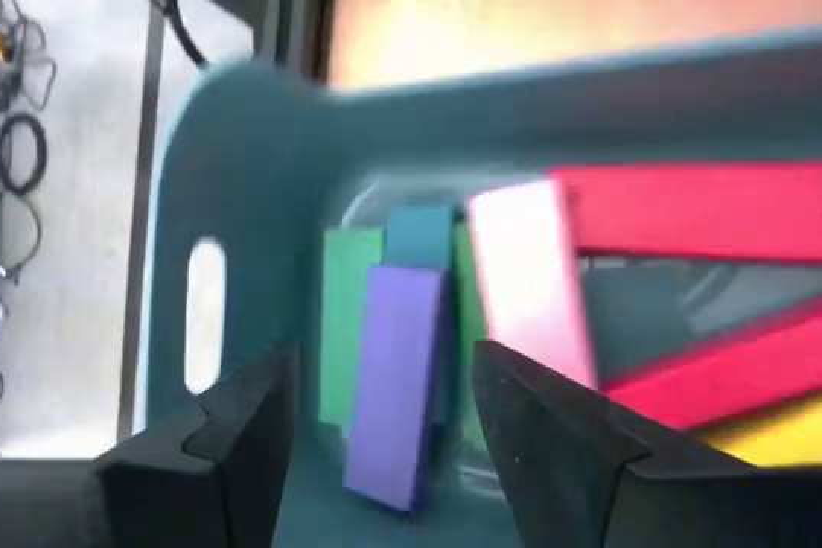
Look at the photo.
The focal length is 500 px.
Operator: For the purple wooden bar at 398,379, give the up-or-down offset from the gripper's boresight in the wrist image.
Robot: 2.3 cm down
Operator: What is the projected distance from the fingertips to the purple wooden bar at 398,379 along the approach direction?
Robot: 3.1 cm
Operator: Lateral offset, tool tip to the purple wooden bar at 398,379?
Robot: 0.5 cm to the right
